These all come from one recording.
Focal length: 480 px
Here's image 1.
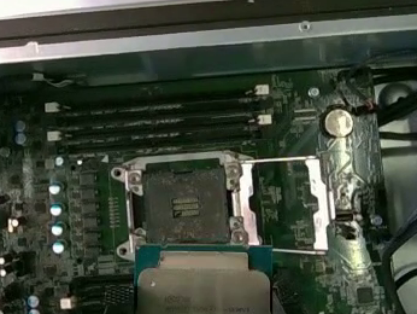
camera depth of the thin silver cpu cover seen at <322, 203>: 35.1 cm
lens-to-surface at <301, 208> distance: 35.1 cm
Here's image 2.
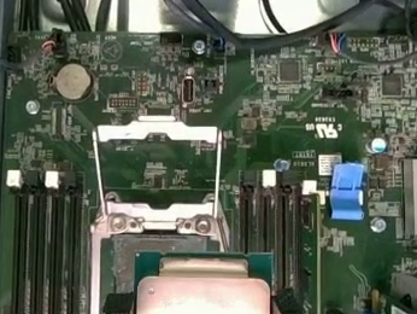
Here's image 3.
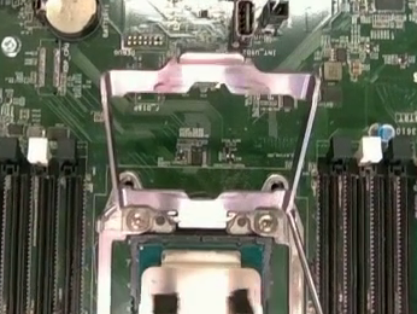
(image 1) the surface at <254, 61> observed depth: 30.1 cm
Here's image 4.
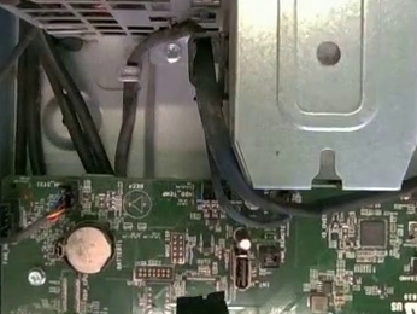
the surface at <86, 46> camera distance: 22.0 cm
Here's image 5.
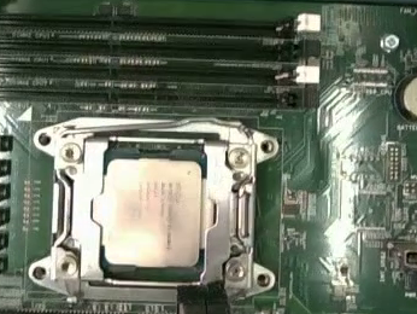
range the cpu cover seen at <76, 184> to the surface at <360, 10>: 14.2 cm
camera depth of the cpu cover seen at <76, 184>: 19.4 cm
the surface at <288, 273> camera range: 20.9 cm
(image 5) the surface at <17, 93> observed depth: 19.5 cm
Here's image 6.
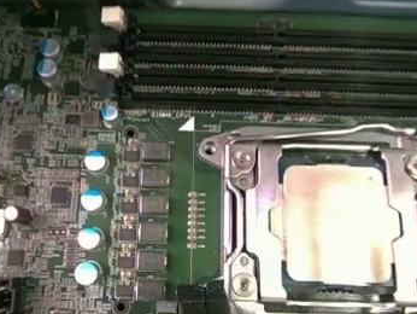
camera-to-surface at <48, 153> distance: 18.8 cm
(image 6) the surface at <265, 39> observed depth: 20.3 cm
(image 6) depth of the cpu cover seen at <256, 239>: 18.2 cm
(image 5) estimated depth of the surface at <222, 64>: 20.1 cm
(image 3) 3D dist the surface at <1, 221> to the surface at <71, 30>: 7.5 cm
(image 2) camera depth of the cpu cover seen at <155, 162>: 26.8 cm
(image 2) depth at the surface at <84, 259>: 26.5 cm
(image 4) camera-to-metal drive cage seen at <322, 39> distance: 12.5 cm
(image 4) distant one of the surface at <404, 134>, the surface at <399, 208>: the surface at <399, 208>
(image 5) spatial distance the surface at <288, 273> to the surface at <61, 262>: 9.5 cm
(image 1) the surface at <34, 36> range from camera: 19.3 cm
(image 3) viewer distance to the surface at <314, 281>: 18.2 cm
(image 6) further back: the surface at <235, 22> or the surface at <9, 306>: the surface at <235, 22>
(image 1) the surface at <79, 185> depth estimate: 34.0 cm
